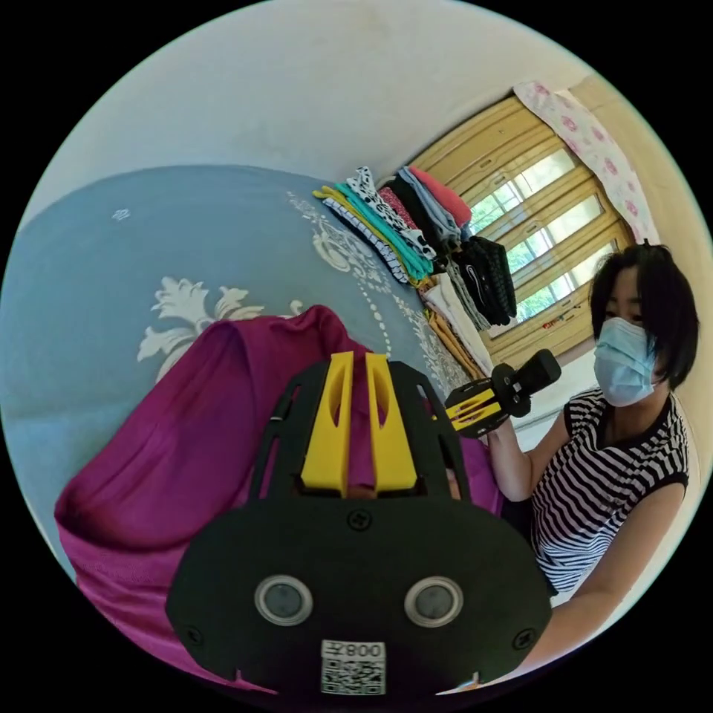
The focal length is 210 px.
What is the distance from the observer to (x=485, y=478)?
1.239 feet

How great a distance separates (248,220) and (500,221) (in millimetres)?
1486

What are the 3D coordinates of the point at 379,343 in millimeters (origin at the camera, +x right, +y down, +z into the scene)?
(33, -33, 344)

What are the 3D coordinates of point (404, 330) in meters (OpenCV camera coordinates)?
(0.093, -0.068, 0.427)

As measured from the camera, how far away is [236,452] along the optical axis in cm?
12.6

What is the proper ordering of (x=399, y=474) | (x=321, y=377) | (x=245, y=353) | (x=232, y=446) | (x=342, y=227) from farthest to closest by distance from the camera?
(x=342, y=227) > (x=245, y=353) > (x=232, y=446) > (x=321, y=377) > (x=399, y=474)

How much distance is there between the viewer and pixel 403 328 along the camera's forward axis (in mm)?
428

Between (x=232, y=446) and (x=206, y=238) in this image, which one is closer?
(x=232, y=446)

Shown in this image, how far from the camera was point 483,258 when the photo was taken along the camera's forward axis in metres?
0.764

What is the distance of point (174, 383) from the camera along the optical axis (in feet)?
0.342

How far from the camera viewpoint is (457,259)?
860mm

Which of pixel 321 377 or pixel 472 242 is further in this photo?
pixel 472 242

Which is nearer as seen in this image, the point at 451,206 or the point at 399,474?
the point at 399,474

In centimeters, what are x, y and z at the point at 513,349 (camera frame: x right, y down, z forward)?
(127.7, -11.3, 144.9)

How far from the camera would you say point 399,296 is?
0.507 meters

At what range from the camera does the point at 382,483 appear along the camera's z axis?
0.062 metres

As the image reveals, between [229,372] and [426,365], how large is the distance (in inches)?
14.72

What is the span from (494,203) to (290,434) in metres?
1.616

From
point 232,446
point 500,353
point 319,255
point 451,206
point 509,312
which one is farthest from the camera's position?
point 500,353

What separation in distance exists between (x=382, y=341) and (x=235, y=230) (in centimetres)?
28.7

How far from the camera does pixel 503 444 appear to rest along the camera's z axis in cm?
37.7

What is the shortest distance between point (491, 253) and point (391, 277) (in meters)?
0.590

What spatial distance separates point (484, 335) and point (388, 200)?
4.077ft
